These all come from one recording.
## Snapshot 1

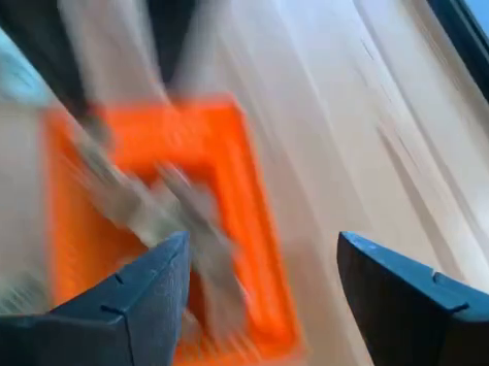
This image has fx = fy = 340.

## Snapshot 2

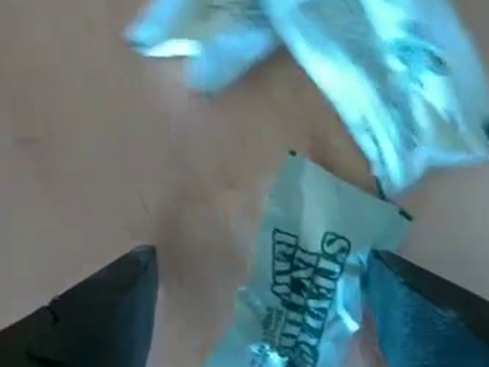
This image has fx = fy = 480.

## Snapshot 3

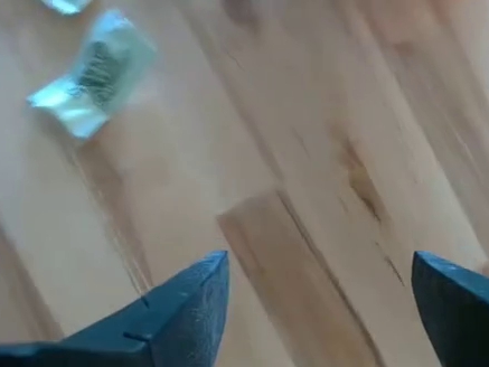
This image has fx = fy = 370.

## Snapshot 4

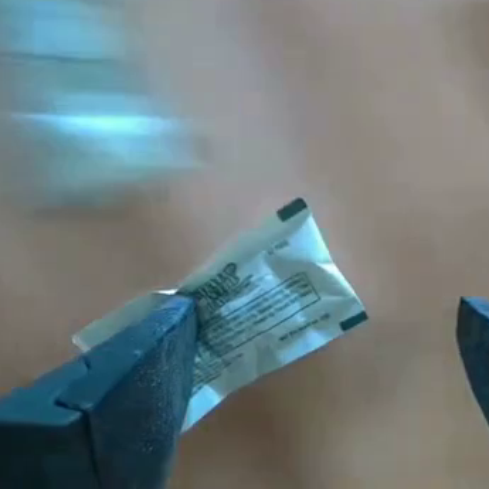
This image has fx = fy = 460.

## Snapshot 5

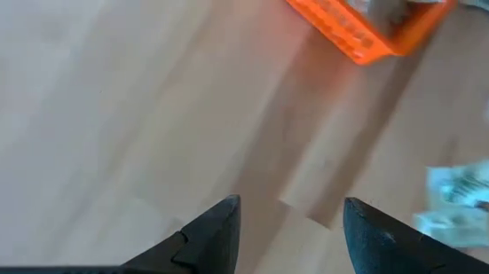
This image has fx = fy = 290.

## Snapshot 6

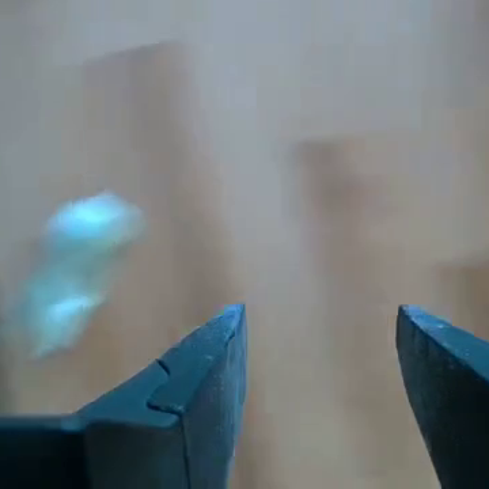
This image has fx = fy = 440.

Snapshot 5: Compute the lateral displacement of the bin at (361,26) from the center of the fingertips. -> right: 43 millimeters
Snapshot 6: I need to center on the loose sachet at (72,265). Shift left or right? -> left
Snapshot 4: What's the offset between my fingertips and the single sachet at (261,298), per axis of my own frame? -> left: 16 millimeters, up: 12 millimeters, back: 14 millimeters
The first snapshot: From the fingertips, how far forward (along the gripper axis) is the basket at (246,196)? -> 97 millimeters
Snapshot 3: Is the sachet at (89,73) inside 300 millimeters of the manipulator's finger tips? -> yes
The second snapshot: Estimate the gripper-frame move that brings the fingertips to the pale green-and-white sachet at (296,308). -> right: 5 millimeters, down: 6 millimeters, back: 5 millimeters
